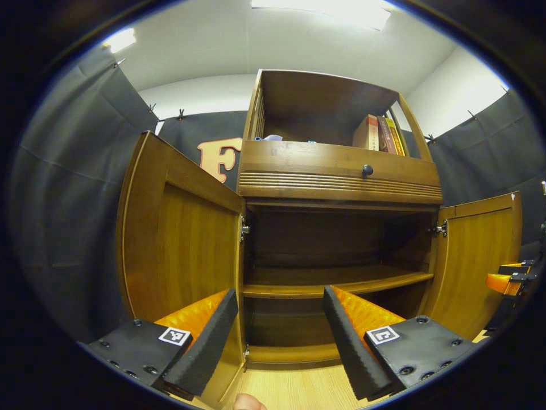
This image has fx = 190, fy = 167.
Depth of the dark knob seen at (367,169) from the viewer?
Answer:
34.9 cm
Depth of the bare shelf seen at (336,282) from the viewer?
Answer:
43.6 cm
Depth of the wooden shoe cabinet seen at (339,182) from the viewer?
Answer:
35.6 cm
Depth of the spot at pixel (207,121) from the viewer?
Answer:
101.5 cm
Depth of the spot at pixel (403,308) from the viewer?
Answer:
41.2 cm
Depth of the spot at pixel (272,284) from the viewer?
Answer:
42.7 cm
